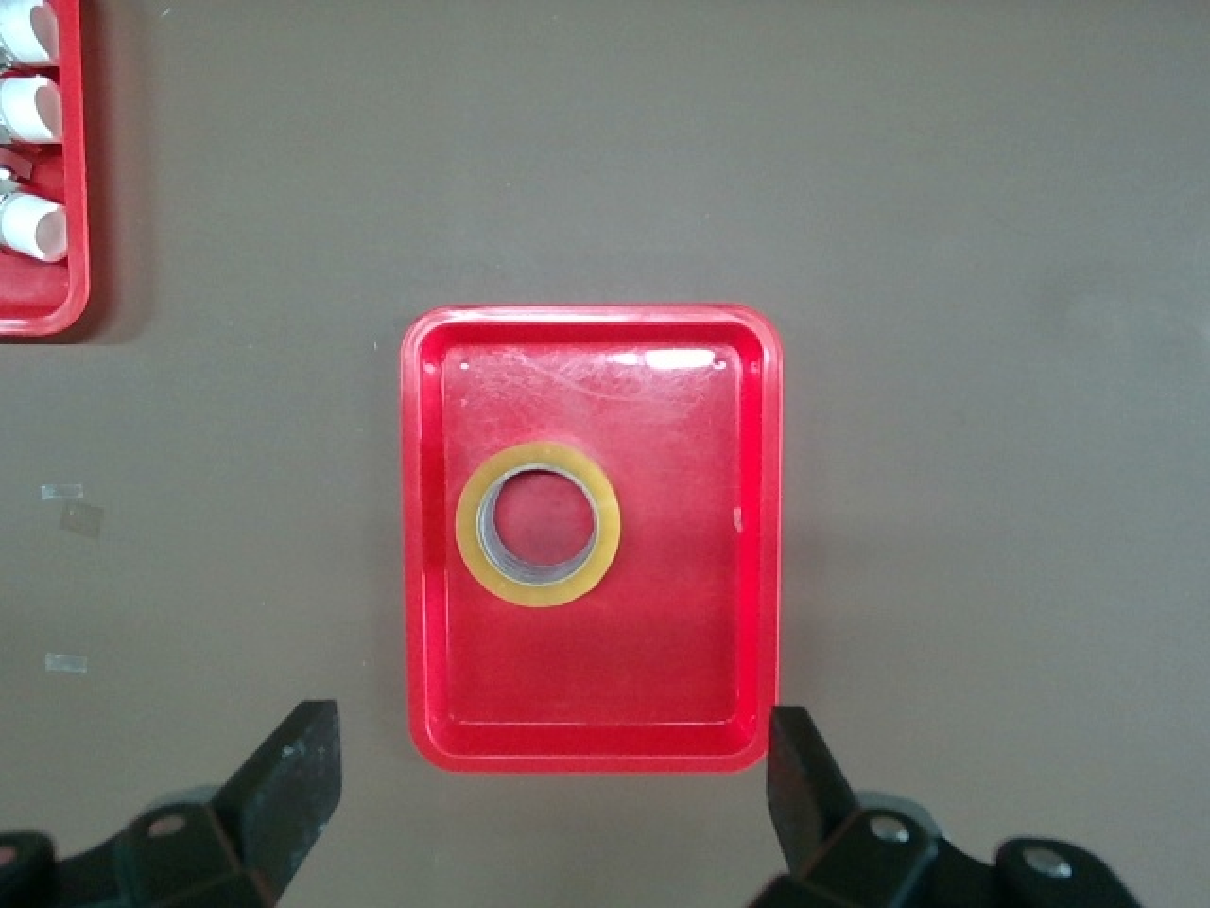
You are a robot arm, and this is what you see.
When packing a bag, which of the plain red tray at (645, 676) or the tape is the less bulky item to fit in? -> The tape.
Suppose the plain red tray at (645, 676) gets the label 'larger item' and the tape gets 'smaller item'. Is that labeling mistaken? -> No.
